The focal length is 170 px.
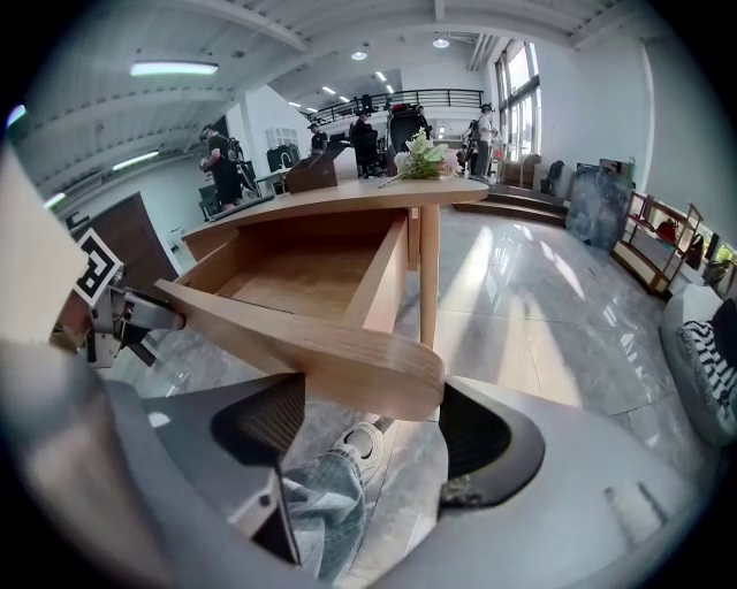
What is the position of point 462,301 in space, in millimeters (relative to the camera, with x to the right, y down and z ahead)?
(357, 44, 655)

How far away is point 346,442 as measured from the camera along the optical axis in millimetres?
295

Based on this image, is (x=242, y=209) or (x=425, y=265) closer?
(x=425, y=265)

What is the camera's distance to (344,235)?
1.202 ft

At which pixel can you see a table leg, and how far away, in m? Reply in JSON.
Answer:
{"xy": [430, 276], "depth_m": 0.303}

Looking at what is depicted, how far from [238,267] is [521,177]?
407.8cm

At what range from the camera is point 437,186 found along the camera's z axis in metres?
0.221

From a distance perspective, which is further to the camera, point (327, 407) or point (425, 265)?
point (327, 407)

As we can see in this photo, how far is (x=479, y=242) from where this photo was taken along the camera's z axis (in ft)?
3.600

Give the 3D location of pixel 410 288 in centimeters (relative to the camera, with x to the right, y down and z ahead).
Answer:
(16.4, -1.3, 75.1)

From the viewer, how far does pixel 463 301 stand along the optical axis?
65.4 centimetres

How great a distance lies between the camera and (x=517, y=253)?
939 mm

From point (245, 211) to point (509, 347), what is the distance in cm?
86.0

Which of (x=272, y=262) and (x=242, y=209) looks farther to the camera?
(x=242, y=209)

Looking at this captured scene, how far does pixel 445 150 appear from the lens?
325mm

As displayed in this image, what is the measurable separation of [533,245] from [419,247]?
1.396 m

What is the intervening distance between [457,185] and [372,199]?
0.492 feet

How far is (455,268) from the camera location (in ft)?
2.808
